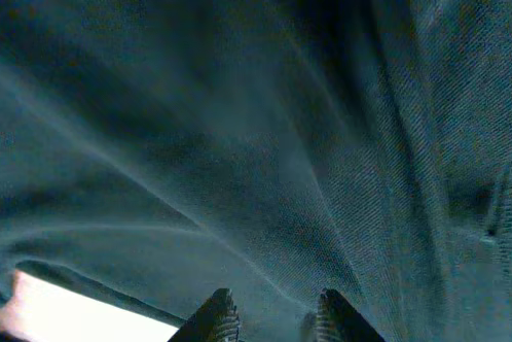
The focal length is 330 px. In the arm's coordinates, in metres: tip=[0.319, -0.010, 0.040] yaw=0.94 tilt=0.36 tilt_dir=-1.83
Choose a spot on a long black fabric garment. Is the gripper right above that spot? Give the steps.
Long black fabric garment: pixel (275, 149)
Where the gripper would land: (318, 207)
Error right in the picture: about -0.019 m
Error up in the picture: about 0.022 m
Picture right, in the arm's axes = (cos(yaw), sin(yaw)) = (cos(0.94), sin(0.94)) = (0.590, 0.808)
Picture up, in the arm's axes = (-sin(yaw), cos(yaw)) = (-0.808, 0.590)
Move = error right * picture right + error up * picture up = -0.019 * (0.590, 0.808) + 0.022 * (-0.808, 0.590) = (-0.029, -0.002) m
New position = tip + move = (0.319, -0.010) + (-0.029, -0.002) = (0.290, -0.012) m
Distance to move = sqrt((-0.029)^2 + (-0.002)^2) = 0.029 m
Lined up (within 0.02 m)? 0.029 >= 0.02, so no
